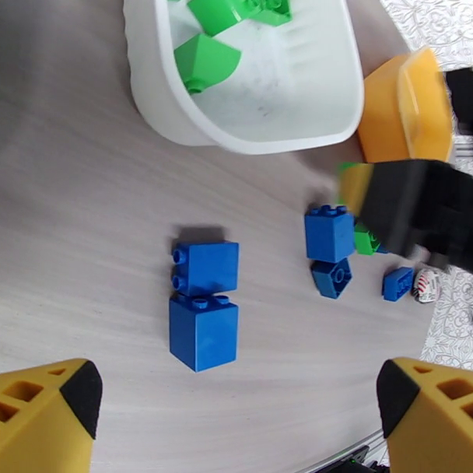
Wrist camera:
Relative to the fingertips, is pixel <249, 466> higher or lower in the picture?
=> lower
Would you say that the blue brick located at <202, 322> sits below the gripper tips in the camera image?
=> no
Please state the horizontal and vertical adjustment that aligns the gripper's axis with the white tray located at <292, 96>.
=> 2.0 inches to the right; 2.6 inches up
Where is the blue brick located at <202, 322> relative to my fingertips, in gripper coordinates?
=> 0.7 inches to the left; 1.9 inches down; 3.2 inches forward
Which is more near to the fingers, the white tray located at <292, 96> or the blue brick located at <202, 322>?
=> the blue brick
